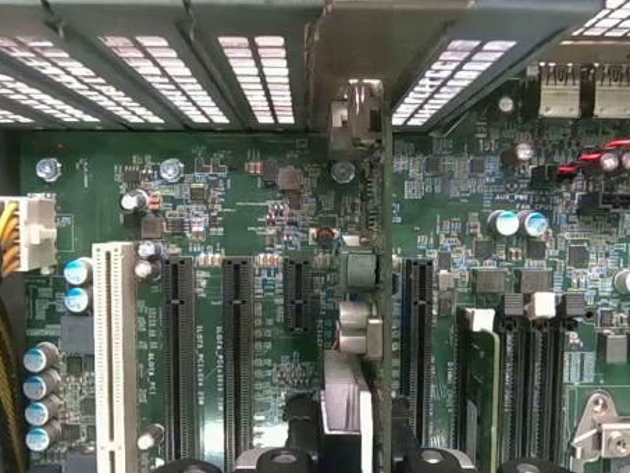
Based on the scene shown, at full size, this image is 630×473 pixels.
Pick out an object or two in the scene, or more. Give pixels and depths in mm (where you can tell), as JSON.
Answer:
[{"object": "green motherboard", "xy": [255, 216], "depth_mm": 190}, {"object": "gpu", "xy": [351, 331]}]

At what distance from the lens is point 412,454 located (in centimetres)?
11.0

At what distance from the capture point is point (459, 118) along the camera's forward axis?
18.2 centimetres

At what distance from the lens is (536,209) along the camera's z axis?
191 millimetres

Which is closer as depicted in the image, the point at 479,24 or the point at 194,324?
the point at 479,24

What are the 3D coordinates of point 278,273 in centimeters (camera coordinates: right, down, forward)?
(-1.2, 1.3, 19.0)

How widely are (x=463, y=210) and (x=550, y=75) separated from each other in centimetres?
5.1

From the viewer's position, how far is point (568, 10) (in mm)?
83

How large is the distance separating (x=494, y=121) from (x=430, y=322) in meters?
0.07

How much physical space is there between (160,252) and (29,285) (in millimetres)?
47

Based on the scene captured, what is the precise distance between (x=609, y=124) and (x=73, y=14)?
0.17m

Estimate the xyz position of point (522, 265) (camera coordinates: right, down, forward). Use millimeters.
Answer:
(73, 10, 191)

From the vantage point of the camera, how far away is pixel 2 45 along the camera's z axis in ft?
0.33

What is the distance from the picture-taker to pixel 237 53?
105mm

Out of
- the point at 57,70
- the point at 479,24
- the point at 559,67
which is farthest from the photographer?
the point at 559,67

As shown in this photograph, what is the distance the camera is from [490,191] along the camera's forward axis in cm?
19.0

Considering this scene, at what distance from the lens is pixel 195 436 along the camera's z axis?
18.9cm

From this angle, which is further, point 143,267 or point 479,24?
point 143,267
